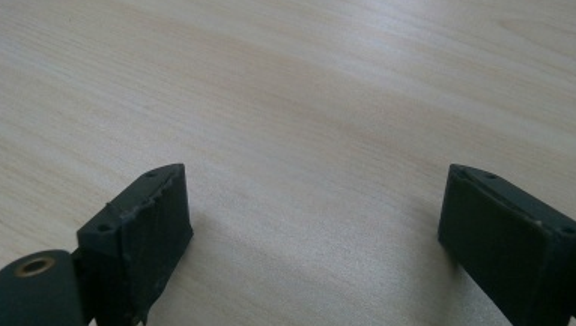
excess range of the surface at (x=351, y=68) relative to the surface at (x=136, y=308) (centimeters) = 7.4
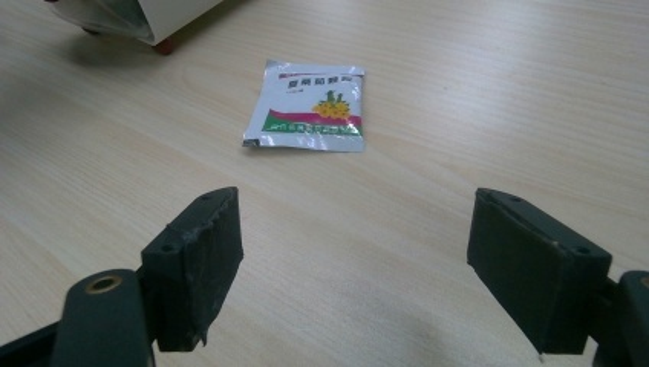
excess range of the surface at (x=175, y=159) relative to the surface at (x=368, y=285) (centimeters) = 5.1
